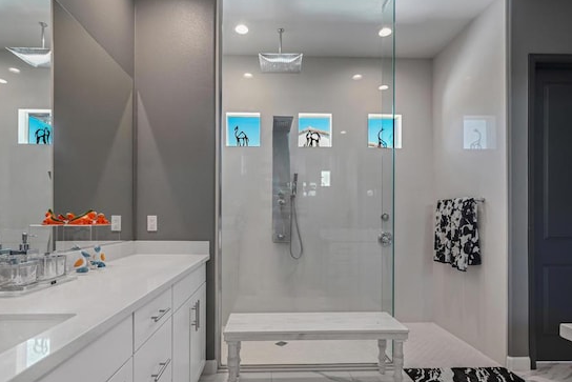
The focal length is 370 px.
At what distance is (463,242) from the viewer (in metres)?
3.16

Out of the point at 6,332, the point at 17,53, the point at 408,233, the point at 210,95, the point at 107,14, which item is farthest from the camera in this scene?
the point at 408,233

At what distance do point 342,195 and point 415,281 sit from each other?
150 centimetres

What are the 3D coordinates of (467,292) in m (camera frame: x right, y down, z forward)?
(1.61, 0.90, 3.31)

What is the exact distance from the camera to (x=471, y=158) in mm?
3251

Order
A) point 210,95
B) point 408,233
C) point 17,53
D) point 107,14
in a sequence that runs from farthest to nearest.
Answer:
point 408,233, point 210,95, point 107,14, point 17,53

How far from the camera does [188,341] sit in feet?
6.55

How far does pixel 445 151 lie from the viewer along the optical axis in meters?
3.69

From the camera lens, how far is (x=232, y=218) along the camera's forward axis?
115 inches

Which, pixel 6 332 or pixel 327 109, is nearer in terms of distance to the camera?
pixel 6 332

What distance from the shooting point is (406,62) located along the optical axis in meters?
3.96

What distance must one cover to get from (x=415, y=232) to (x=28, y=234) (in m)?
3.39

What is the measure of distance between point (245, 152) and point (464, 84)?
6.81 feet

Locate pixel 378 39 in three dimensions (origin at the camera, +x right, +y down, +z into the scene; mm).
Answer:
(730, -1202, 2972)

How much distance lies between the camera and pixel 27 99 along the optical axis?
4.90ft

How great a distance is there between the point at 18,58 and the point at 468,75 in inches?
129

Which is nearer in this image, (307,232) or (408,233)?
(307,232)

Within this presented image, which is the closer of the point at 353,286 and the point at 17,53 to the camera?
the point at 17,53

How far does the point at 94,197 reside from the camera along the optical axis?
6.87 ft

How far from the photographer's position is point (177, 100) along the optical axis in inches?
105

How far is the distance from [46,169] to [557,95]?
343cm

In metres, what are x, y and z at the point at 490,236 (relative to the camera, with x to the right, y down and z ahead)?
(1.62, 0.36, 2.97)

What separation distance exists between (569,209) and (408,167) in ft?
4.70
